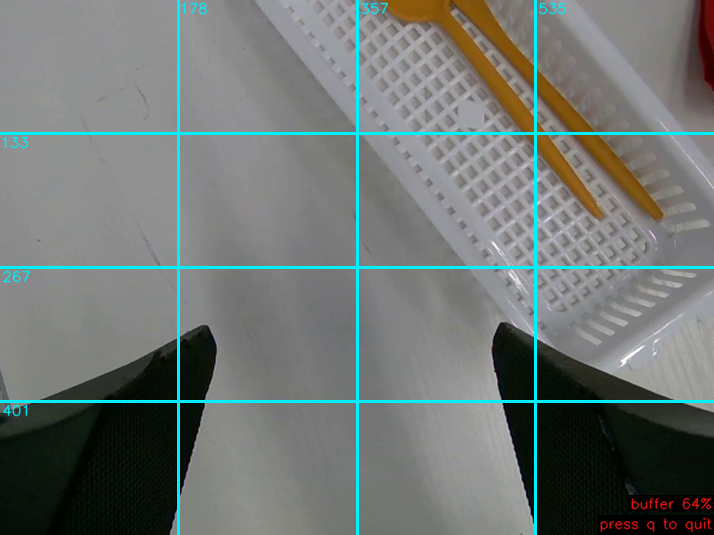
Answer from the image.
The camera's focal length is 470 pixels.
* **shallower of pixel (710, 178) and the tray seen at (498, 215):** Pixel (710, 178).
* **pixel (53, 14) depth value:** 11.3 in.
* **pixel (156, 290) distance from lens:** 10.9 in.
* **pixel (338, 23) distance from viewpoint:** 10.3 in.
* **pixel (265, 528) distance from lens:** 10.6 in.
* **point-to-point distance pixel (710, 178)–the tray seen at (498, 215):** 3.6 in.
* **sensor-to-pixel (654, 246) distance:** 9.3 in.
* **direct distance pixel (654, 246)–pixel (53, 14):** 14.5 in.
